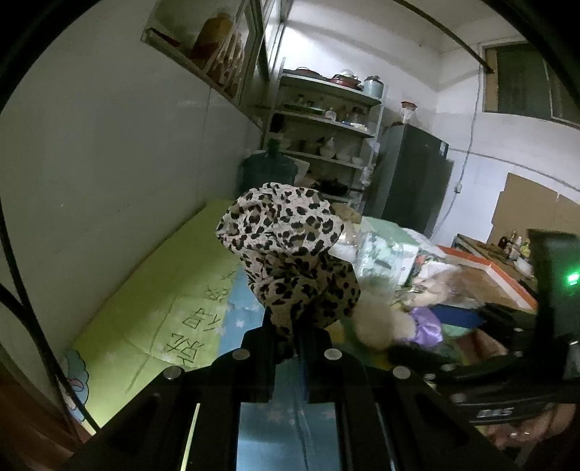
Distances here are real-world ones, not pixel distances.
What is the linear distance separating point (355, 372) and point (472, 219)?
7.334 ft

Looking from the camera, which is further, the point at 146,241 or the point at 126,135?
the point at 146,241

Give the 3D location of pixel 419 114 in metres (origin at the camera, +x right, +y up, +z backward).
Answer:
(1.571, 1.657, -1.934)

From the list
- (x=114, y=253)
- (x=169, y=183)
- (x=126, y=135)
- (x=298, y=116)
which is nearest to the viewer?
(x=126, y=135)

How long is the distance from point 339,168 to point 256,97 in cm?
109.8

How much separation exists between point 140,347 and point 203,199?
0.412 meters

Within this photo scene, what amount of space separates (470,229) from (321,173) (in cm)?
159.3

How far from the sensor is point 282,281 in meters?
0.110

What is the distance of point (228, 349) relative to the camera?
6.41 inches

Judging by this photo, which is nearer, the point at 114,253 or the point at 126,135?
the point at 126,135

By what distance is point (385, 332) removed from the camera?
0.501 feet

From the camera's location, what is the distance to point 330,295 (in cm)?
12.2

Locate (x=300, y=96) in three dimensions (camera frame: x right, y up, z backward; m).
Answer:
(0.123, 1.586, -1.861)

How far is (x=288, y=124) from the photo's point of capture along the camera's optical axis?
193.7cm

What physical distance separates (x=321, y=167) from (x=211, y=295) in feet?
7.111

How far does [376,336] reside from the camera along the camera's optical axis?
0.489ft

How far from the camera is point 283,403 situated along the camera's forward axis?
0.121 m

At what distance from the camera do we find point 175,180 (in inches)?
12.19

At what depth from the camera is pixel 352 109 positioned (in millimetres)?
1912

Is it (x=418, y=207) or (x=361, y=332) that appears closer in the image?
(x=361, y=332)

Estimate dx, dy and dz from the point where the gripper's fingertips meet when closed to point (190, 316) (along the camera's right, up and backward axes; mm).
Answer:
(-89, -24, -54)

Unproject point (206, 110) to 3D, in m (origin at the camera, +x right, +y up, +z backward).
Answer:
(-0.162, 0.280, -0.353)

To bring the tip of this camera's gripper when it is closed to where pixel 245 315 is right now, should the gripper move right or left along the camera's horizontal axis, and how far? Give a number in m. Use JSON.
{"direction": "left", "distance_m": 0.040}

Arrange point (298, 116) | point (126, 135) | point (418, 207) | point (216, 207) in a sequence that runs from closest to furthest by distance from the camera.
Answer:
point (126, 135)
point (216, 207)
point (298, 116)
point (418, 207)

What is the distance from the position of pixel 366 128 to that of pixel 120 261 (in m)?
2.232

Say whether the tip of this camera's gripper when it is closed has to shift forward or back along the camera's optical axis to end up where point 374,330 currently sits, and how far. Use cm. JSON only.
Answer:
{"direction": "forward", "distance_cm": 2.3}

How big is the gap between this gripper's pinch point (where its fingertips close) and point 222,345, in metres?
0.075
